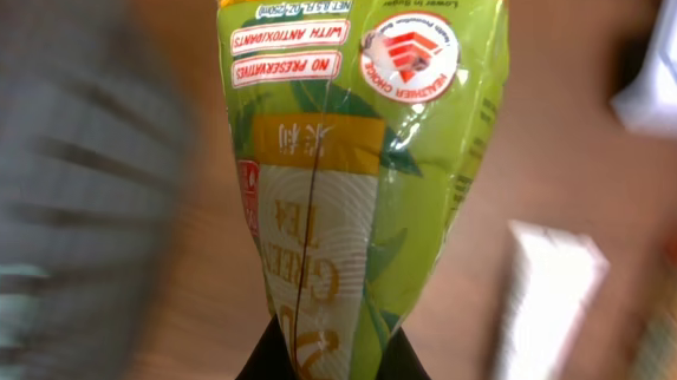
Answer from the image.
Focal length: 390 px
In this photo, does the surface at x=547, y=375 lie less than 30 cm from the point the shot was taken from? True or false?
False
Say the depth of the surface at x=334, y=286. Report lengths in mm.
64 mm
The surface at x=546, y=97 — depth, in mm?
462 mm
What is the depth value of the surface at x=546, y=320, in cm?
41.8 cm
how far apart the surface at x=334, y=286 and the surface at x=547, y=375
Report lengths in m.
0.445 m
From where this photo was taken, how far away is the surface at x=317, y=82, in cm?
6.5 cm
